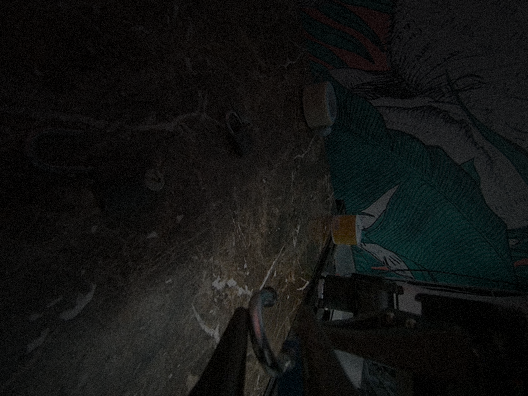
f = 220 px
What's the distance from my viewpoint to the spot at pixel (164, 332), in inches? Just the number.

7.5

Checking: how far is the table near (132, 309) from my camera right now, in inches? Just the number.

6.7

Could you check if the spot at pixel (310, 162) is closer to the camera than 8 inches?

no

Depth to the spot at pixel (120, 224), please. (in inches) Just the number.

6.5

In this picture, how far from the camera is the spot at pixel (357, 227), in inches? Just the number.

22.7

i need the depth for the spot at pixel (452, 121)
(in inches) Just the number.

19.3

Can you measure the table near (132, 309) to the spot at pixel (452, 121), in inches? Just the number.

26.2

